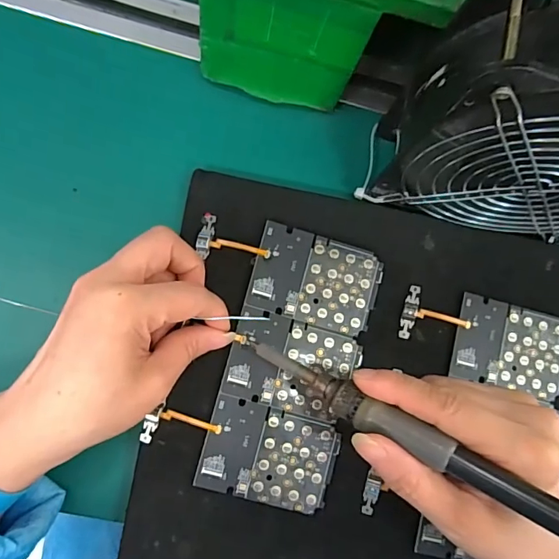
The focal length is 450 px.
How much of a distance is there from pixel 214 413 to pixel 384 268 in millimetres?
142

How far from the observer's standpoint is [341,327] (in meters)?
0.286

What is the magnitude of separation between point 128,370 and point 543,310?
27.4 centimetres

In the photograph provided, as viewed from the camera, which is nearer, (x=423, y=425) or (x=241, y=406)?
(x=423, y=425)

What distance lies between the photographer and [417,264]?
30.5 centimetres

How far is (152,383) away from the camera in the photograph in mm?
220

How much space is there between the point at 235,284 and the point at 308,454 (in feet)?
0.373

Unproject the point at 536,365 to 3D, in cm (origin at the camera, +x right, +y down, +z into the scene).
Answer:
(16.8, 5.8, 30.1)

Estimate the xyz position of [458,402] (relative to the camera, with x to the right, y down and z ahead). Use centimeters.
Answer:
(7.8, 5.5, 19.9)

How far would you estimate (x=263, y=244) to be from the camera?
288 millimetres

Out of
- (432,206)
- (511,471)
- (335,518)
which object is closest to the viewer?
(511,471)

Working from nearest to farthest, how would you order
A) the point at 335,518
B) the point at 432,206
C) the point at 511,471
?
1. the point at 511,471
2. the point at 335,518
3. the point at 432,206

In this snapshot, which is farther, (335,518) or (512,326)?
(512,326)

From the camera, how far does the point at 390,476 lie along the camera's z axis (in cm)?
19.9

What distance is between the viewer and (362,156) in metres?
0.319

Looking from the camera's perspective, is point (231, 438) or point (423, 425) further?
point (231, 438)

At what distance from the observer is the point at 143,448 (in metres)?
0.260

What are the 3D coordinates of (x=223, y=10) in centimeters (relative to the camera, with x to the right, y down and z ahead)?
(-3.1, -14.2, 25.2)

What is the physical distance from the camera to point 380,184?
0.296 m

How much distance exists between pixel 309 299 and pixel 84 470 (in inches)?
6.74

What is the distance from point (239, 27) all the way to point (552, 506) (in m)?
0.276

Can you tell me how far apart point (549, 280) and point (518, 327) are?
0.145ft

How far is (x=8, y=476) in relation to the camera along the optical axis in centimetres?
19.7
